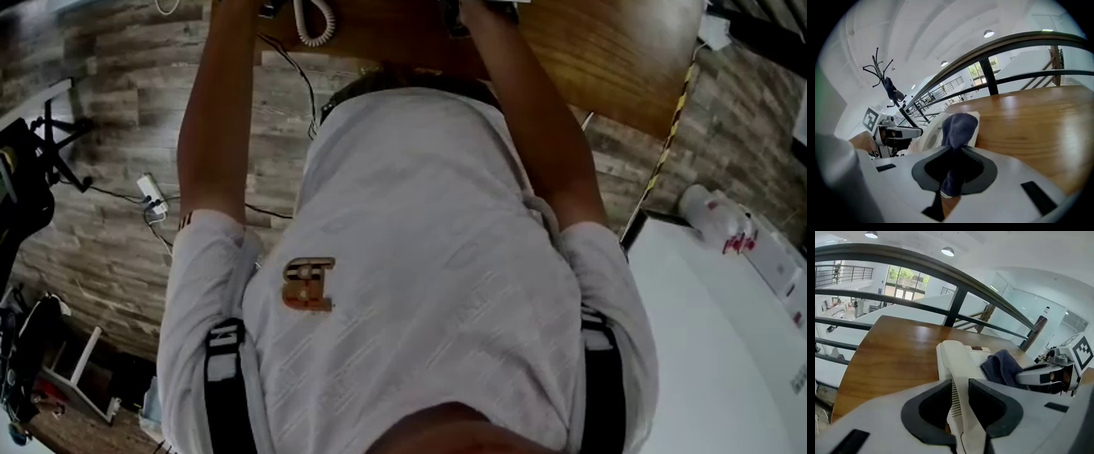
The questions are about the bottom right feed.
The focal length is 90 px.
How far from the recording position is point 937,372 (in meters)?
0.229

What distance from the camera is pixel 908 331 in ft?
1.022

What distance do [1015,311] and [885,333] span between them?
89.4 centimetres

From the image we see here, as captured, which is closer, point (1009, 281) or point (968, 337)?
point (968, 337)

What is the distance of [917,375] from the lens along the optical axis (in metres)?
0.201

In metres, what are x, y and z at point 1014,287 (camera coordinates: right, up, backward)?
(3.516, 3.297, -4.054)

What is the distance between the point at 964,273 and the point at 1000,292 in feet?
17.429

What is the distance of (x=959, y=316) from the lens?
1.819 feet

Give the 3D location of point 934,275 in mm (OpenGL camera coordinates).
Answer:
(-97, 305, -340)

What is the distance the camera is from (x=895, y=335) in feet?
0.875

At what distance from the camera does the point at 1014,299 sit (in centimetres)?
426.0

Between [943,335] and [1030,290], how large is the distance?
5670 mm

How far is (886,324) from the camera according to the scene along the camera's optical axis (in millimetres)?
286

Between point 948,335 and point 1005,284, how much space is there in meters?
5.670

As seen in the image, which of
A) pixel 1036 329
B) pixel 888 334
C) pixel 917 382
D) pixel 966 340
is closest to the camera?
pixel 917 382

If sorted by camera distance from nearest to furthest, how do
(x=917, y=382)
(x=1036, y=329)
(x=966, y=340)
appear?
(x=917, y=382)
(x=966, y=340)
(x=1036, y=329)

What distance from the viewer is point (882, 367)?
0.570 feet

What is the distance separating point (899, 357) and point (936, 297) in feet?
6.994

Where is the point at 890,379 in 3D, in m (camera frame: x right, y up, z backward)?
(-0.139, -0.081, -0.165)

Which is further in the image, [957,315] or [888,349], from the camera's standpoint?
[957,315]

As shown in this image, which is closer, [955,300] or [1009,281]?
[955,300]

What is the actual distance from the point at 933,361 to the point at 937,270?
0.384 meters

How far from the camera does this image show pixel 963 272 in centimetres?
36.2
